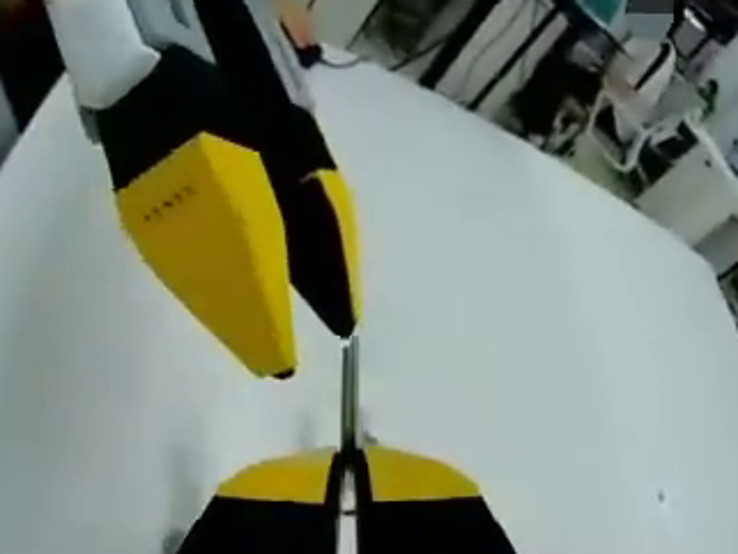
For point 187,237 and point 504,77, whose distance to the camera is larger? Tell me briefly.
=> Farther: point 504,77
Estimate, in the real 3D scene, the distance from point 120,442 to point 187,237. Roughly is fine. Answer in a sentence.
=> That's roughly 6 inches.
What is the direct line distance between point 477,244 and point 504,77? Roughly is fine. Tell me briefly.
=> Somewhere around 74 inches.
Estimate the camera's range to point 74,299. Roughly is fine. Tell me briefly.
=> About 8 inches from the camera.
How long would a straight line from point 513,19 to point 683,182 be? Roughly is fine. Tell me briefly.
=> ~79 inches
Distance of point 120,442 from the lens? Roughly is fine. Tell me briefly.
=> 8 inches.
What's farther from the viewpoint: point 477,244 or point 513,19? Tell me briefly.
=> Looks like point 513,19.
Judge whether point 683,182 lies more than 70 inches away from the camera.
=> Yes
